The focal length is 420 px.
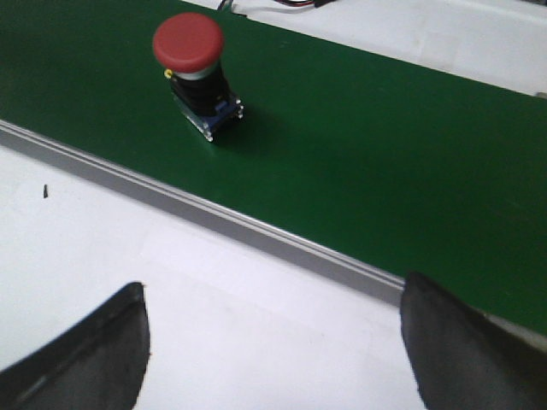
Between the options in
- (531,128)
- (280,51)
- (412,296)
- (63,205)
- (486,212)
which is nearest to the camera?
(412,296)

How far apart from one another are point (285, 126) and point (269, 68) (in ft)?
0.17

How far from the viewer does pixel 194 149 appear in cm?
28.3

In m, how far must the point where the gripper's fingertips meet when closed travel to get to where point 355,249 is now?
0.14

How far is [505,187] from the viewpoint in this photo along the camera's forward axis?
256 mm

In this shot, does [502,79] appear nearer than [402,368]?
No

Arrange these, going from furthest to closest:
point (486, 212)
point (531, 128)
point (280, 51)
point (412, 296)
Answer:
point (280, 51) → point (531, 128) → point (486, 212) → point (412, 296)

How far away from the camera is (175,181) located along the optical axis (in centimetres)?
27.5

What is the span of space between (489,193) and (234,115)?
16.5 centimetres

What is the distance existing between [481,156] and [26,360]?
264 millimetres

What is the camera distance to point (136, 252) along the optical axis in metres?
0.33

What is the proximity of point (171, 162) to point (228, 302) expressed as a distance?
11.1 cm

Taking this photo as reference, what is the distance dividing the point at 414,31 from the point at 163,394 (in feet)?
1.23

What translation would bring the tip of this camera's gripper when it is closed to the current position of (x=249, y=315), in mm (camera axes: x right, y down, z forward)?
(-19, 55, 188)

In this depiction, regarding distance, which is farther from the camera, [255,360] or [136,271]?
[136,271]

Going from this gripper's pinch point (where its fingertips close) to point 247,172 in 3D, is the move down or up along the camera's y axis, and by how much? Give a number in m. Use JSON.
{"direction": "up", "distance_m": 0.047}

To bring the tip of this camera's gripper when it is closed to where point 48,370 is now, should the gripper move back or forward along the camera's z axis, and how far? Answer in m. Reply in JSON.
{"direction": "back", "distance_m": 0.044}

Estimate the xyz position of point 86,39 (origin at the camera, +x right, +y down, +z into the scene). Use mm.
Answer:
(-144, -122, 333)

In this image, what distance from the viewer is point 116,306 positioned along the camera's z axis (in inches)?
3.82

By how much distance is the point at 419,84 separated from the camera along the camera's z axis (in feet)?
0.95

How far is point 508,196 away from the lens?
0.25 meters

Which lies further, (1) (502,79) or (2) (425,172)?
(1) (502,79)

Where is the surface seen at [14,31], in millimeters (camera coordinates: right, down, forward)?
(-207, -133, 344)

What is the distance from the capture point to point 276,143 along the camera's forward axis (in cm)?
28.1

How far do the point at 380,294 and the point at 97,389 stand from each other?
249mm

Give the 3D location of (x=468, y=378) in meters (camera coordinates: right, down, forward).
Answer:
(0.037, 0.035, 0.080)

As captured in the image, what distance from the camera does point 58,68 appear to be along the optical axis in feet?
1.06
